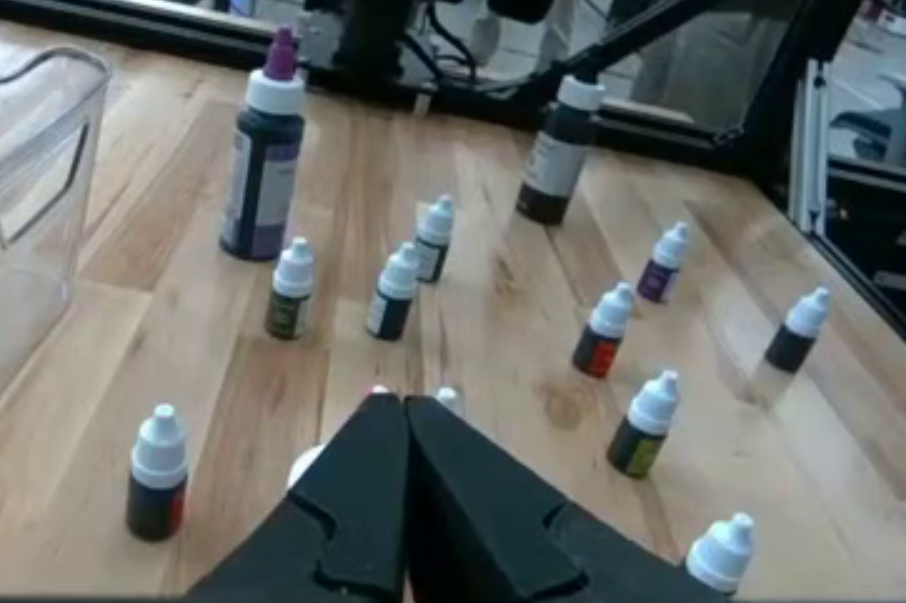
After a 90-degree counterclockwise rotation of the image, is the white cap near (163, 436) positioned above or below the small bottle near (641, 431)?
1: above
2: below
2
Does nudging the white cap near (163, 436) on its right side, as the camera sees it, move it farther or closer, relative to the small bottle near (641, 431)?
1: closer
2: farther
2
